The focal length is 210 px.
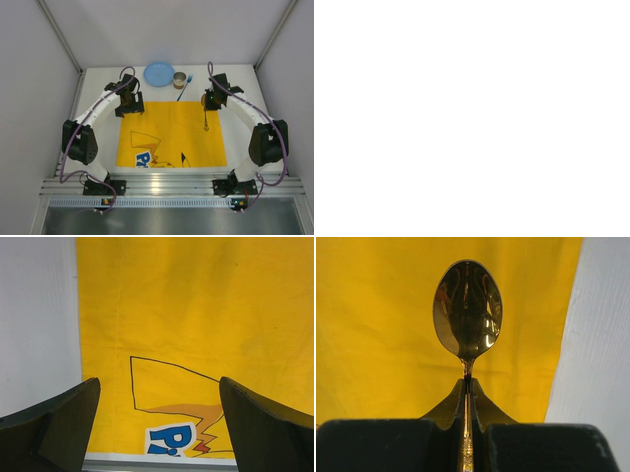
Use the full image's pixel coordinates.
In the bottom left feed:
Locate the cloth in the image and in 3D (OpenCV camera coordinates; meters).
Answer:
(198,307), at (0.046, -0.052, 0.233)

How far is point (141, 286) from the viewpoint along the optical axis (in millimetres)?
220

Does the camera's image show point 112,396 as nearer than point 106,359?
No

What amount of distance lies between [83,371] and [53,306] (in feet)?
0.283

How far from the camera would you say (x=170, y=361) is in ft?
0.871

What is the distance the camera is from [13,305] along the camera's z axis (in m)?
0.226

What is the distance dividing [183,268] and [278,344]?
0.497ft

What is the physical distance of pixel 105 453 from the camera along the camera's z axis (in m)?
0.353

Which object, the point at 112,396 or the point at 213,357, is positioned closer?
the point at 213,357

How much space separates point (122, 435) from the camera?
12.98 inches

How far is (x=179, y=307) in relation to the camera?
232mm

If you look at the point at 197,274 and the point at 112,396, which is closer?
the point at 197,274

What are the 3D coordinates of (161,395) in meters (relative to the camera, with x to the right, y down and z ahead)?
(0.006, 0.058, 0.292)

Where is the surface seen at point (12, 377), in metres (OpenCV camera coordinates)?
(-0.188, 0.030, 0.272)

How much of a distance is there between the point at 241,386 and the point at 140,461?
1.014 feet

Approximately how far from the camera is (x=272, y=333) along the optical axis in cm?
25.0

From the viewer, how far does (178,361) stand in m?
0.265

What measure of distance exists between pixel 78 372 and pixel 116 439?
0.442 feet
